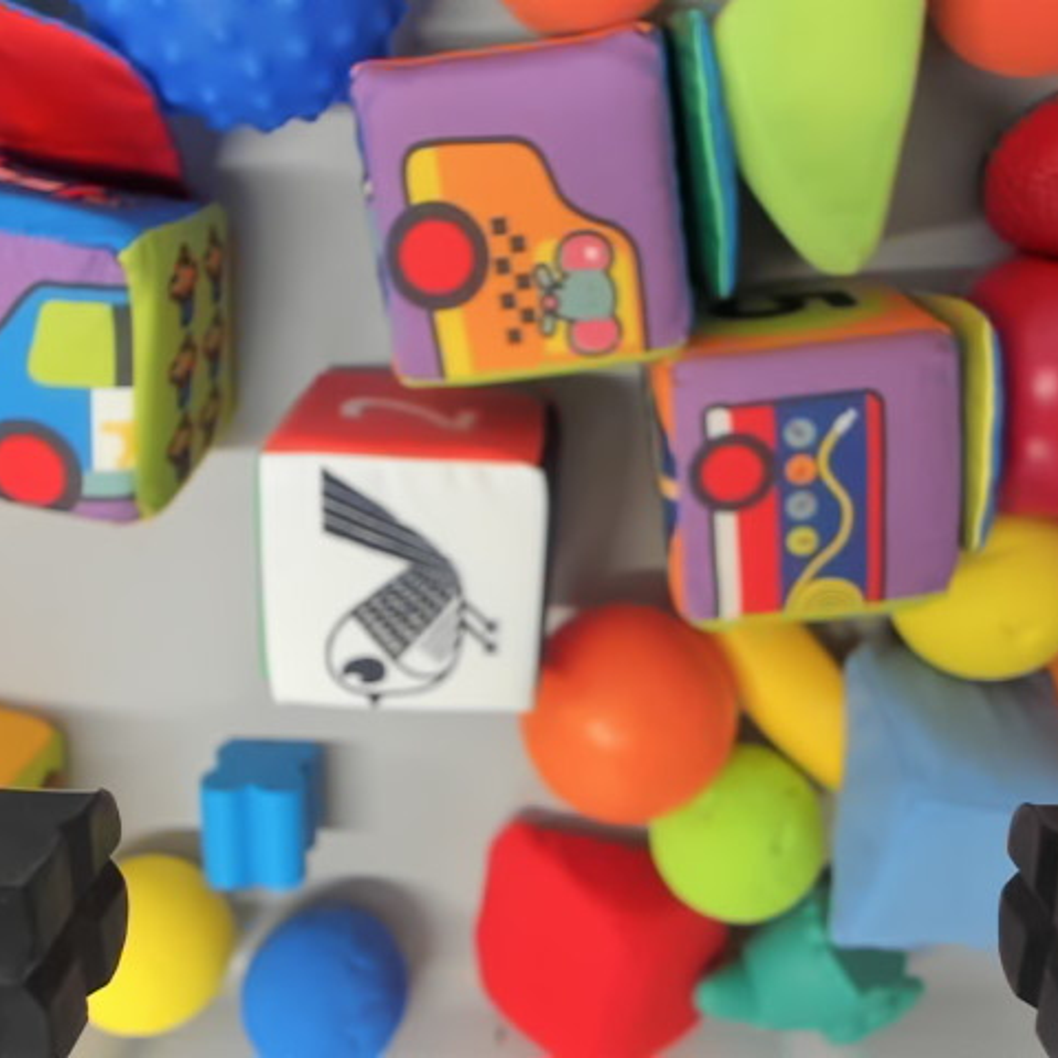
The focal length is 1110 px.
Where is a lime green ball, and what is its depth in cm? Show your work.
Position in the image: (739, 834)
Endpoints: (681, 901), (811, 784)
Apparent span = sqrt((811 - 681)^2 + (901 - 784)^2) = 175 px
Real span ≈ 6.0 cm
Depth = focal length * real span / apparent span = 1110 * 6.0 / 175 = 38.1 cm
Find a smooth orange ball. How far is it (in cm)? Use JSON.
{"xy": [629, 713], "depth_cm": 34.4}
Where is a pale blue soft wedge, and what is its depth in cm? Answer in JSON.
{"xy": [948, 794], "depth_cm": 32.1}
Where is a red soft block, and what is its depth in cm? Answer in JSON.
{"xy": [585, 937], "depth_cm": 39.4}
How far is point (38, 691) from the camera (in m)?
0.410
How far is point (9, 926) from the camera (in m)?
0.092
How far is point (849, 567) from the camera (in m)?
0.309
